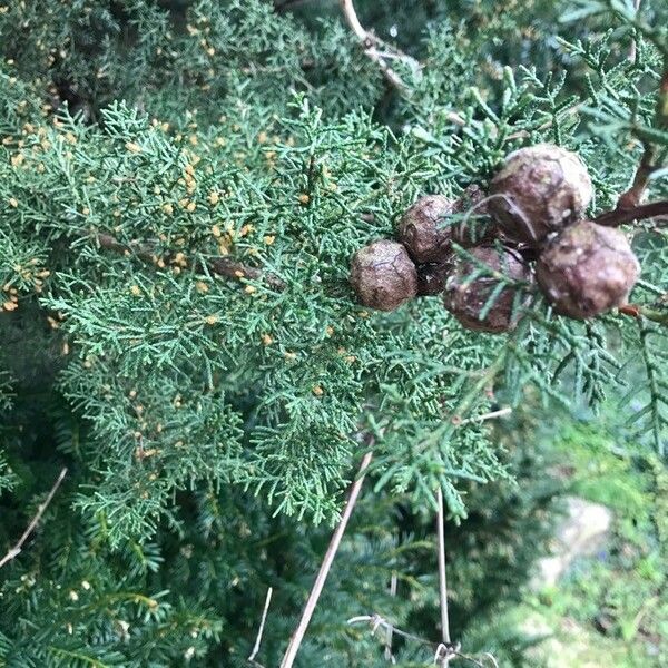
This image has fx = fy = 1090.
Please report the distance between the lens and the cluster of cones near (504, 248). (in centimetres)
34.0
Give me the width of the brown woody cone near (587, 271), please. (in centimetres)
2.8
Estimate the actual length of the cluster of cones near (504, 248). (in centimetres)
8.3
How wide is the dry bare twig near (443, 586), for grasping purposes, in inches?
0.1
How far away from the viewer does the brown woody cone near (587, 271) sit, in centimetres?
31.2
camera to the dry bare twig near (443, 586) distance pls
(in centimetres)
49.2
